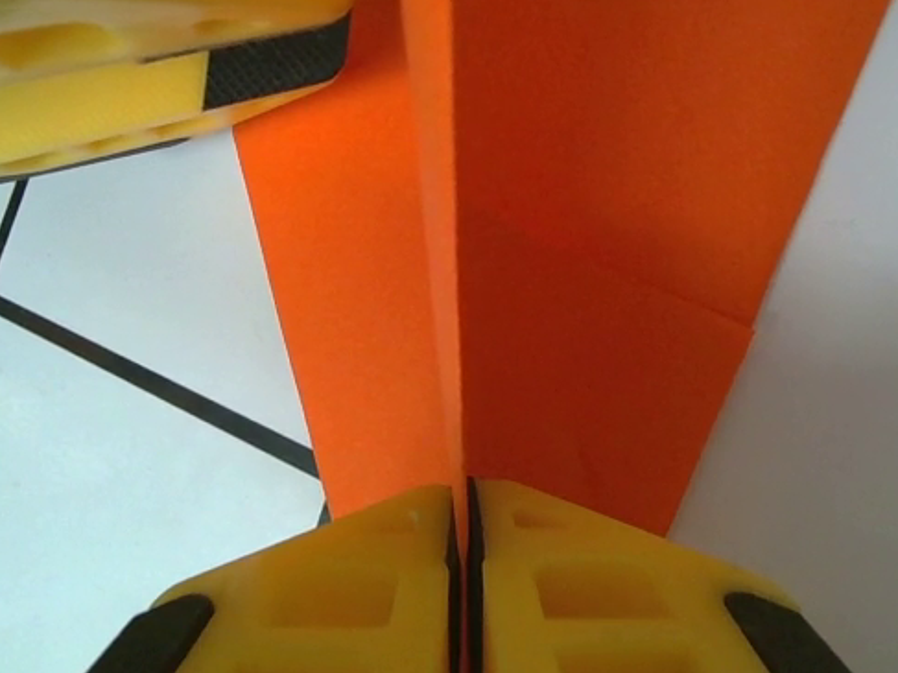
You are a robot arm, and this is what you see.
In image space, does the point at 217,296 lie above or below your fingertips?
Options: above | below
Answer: above
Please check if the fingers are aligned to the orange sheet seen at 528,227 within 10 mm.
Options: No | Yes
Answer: No
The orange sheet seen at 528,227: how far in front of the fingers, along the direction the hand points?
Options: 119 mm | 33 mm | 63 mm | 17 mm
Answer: 33 mm
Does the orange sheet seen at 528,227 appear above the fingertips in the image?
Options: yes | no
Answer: yes
